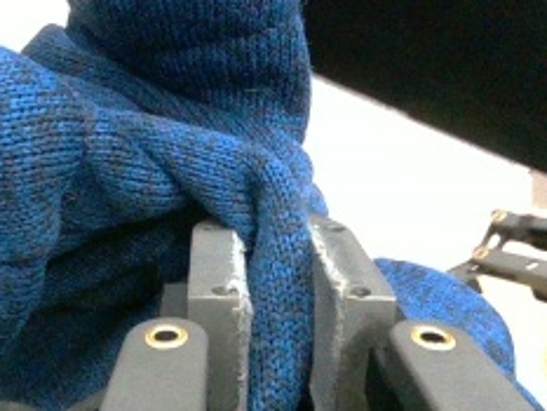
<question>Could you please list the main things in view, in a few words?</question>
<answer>Blue knit fabric, grey gripper jaws, white surface</answer>
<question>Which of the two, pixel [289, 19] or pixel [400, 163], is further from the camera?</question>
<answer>pixel [400, 163]</answer>
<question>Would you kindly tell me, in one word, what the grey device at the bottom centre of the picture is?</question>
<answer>Gripper</answer>
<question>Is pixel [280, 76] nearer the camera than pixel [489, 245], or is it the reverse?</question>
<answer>pixel [280, 76]</answer>
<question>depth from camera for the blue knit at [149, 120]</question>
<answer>about 0.095 m</answer>
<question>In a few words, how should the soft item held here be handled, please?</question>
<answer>Grip a fold and lift gently</answer>
